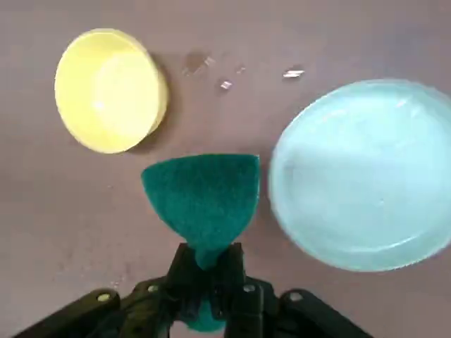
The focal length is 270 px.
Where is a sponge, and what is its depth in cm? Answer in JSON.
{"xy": [204, 195], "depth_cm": 12.6}
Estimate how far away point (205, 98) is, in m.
0.295
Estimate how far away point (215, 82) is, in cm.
28.9
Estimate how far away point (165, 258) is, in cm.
34.7
